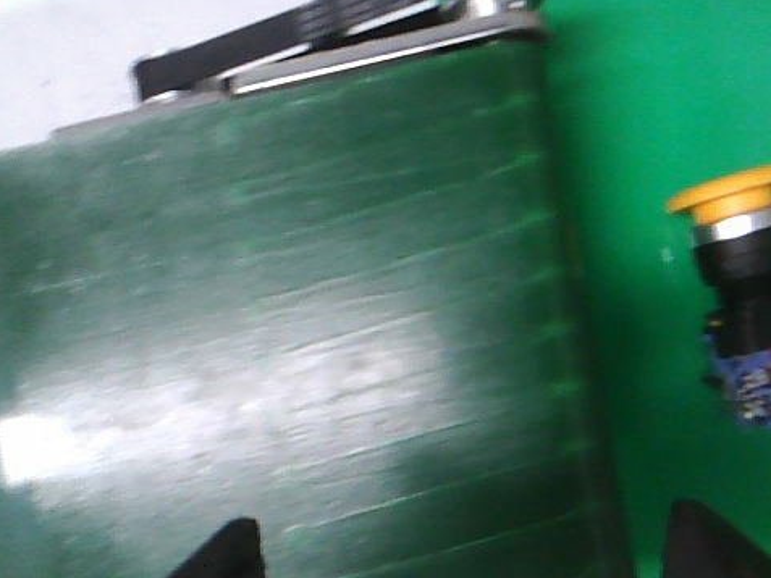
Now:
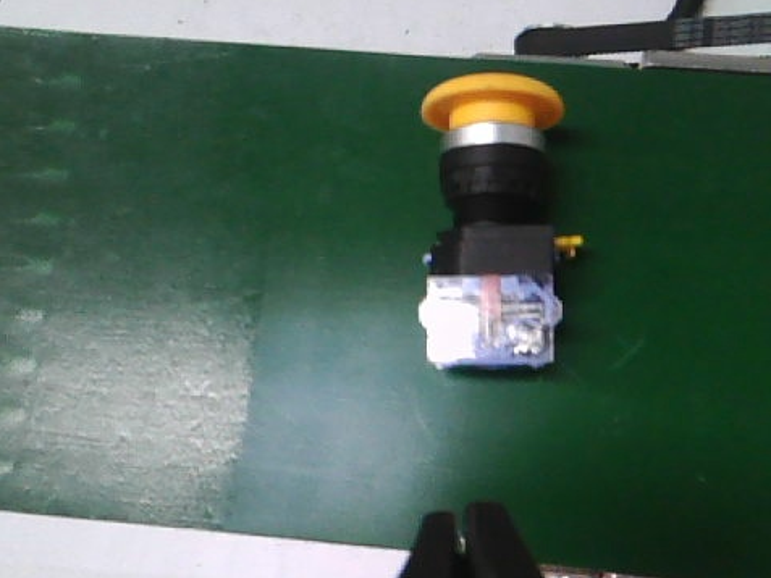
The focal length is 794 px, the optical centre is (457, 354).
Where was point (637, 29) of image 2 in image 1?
[250, 34]
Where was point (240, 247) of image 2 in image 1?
out of view
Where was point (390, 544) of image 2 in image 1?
out of view
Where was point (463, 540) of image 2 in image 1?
on the gripper
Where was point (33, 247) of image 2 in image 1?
out of view
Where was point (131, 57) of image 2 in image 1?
out of view
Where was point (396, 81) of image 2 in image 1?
out of view
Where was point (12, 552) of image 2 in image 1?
out of view
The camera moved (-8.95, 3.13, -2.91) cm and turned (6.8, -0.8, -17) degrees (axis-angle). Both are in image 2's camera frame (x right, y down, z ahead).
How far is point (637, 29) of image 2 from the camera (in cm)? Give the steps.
Same point in image 1: (250, 34)
Lens distortion: small
Without the rotation = (250, 34) rotated by (-6.8, 0.8, 17) degrees = (355, 96)
Shift in x = 355 - 637 = -282 px
Pixels from centre = 355 - 457 = -102 px
Depth = (focal length · move right - pixels from centre · move ahead) / shift = (794 · (-8.95) - (-102) · (-2.91)) / (-282) = (-7106.3 - 296.82) / (-282) = -7403.12 / (-282) = 26.3 cm
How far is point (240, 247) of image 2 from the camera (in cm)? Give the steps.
Same point in image 1: out of view, so can't triangulate
Depth ≈ 23.7 cm
